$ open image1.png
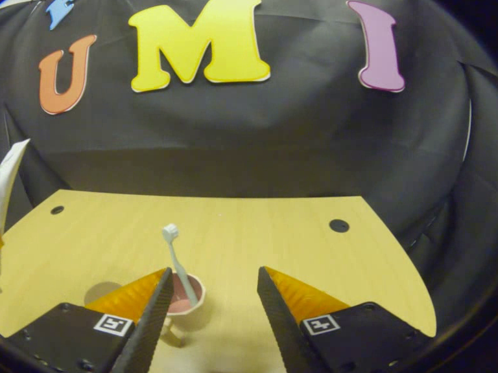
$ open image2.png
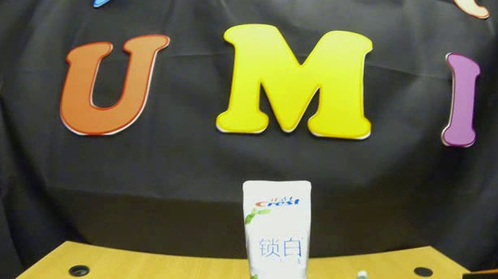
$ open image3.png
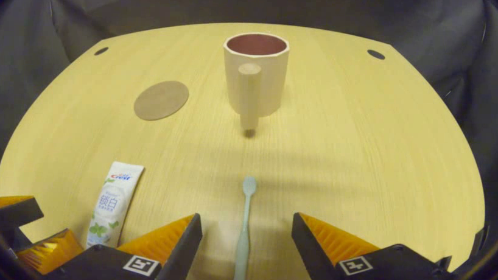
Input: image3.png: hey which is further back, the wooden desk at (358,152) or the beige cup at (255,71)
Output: wooden desk
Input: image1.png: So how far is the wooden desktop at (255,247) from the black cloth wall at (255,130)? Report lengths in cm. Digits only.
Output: 30.4
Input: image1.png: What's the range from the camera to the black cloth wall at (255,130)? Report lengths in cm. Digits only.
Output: 49.0
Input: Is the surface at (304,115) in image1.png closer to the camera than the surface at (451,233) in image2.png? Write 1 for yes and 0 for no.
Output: 1
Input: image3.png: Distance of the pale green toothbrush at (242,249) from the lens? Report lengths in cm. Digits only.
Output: 14.9
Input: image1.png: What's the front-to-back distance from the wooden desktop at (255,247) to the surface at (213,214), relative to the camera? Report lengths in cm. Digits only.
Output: 10.7
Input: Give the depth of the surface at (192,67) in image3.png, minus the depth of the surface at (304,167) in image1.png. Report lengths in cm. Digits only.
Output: -20.7
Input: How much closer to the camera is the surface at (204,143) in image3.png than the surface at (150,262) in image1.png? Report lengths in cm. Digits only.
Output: 10.7
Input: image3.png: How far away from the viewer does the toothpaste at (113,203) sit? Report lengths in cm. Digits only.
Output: 16.1
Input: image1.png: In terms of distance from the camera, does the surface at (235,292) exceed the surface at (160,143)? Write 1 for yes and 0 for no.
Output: 0
